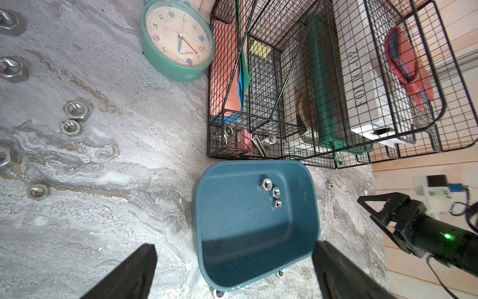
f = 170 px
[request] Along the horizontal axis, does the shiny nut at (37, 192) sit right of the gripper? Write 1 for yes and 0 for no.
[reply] 0
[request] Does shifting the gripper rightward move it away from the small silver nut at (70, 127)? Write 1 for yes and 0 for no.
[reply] 1
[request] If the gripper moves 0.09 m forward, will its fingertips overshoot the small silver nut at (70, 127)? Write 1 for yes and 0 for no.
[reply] 0
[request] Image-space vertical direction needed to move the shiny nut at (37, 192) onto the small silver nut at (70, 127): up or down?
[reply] up
